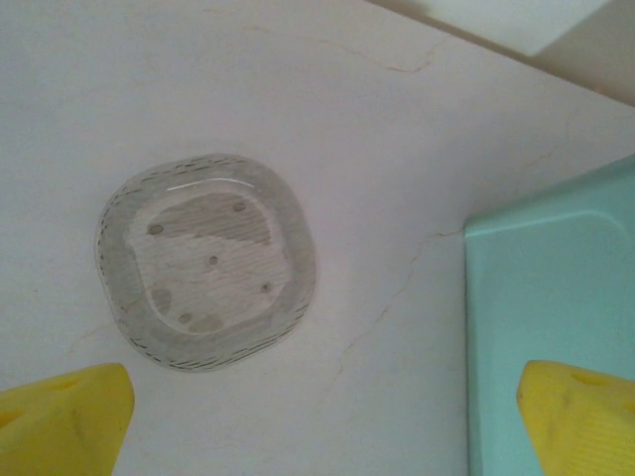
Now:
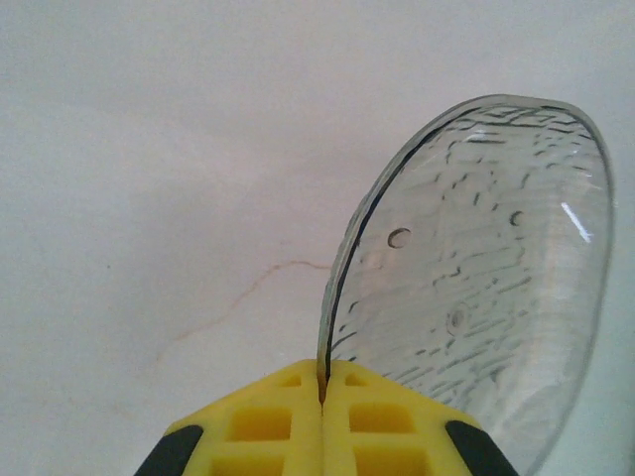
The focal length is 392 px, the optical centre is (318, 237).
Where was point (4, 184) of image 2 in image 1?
out of view
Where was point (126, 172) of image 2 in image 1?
[48, 230]
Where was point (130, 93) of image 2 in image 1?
[50, 184]
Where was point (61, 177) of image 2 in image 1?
[4, 236]
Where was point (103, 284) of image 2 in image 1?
[32, 301]
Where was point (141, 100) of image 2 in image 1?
[57, 188]
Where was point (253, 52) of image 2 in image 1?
[129, 154]
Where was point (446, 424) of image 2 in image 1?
on the gripper
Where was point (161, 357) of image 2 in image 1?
[73, 349]
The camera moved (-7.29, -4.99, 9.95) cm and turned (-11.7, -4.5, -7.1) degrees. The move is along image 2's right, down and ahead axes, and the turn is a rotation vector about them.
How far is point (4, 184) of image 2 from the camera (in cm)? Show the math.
In image 1: out of view, so can't triangulate
Estimated depth ≈ 14.0 cm
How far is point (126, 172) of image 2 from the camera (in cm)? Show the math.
In image 1: (48, 230)
Lens distortion: small
Corrected for the turn = (48, 230) rotated by (11.7, 4.5, 7.1) degrees = (91, 120)
Disparity in y = 120 − 172 = -52 px
Pixels from centre = 120 − 237 = -117 px
Depth = (focal length × move down − pixels from centre × move ahead) ÷ disparity = (392 × (-4.99) − (-117) × 9.95) ÷ (-52) = (-1956.08 − (-1164.15)) ÷ (-52) = -791.93 ÷ (-52) = 15.2 cm
